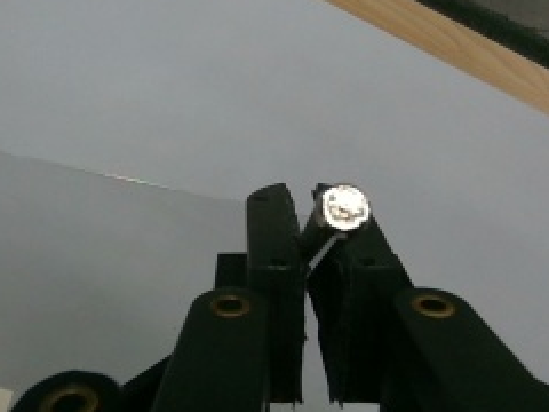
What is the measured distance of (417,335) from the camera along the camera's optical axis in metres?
0.067

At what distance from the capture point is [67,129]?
0.243 metres

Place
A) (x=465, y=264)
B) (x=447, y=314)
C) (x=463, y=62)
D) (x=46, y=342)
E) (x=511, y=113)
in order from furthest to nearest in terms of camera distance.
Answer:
(x=463, y=62) → (x=511, y=113) → (x=465, y=264) → (x=46, y=342) → (x=447, y=314)

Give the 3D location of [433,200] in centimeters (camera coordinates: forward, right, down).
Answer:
(26.2, 8.3, -0.3)

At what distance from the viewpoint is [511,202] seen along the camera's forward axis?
271mm

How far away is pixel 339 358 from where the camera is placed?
82mm

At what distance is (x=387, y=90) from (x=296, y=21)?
6.9cm

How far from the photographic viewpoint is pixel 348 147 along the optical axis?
26.7cm

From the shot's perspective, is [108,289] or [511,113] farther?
[511,113]

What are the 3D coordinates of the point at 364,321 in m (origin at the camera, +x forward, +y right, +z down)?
(0.079, 0.014, 0.018)

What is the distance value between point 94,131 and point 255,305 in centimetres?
20.0

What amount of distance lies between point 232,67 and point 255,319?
8.94 inches

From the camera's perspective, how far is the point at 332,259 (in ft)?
0.282

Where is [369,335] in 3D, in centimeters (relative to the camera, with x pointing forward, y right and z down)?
(8.0, 1.5, 2.0)

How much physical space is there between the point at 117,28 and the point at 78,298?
0.153m

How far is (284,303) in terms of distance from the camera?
0.260ft

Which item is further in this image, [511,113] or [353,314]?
[511,113]

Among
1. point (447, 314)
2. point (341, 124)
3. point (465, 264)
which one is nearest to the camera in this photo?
point (447, 314)

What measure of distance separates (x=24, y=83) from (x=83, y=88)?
0.030m

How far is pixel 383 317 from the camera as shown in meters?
0.078

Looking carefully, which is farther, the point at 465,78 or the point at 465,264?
the point at 465,78

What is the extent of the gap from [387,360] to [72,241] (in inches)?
7.03

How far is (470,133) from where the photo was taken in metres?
0.285
